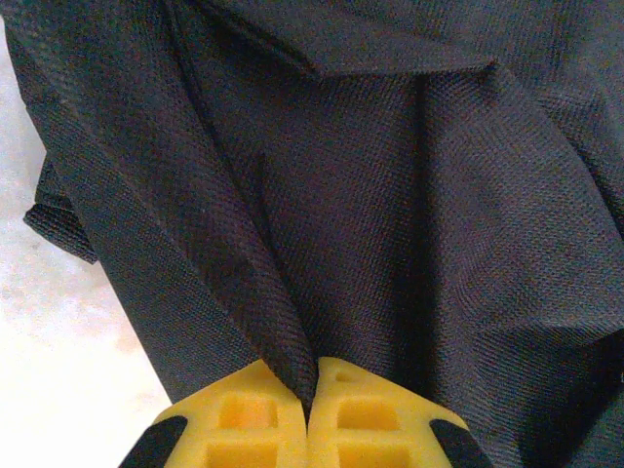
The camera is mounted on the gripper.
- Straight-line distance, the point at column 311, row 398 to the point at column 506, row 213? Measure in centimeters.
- The direct distance between the point at column 311, row 398 and the point at column 506, row 213 works out to 6.8 centimeters.
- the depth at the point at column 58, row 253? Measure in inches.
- In this image, the depth of the point at column 58, row 253 is roughly 5.5 inches.
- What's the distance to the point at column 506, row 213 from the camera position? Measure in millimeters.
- Relative to the camera, the point at column 506, row 213 sits at a depth of 98 millimeters.
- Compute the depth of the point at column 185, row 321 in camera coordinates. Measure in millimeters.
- The distance between the lens and the point at column 185, row 321 is 102 millimeters.
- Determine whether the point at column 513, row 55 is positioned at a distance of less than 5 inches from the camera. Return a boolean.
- True
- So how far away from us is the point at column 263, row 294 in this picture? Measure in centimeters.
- The point at column 263, row 294 has a depth from the camera of 7.4 centimeters.
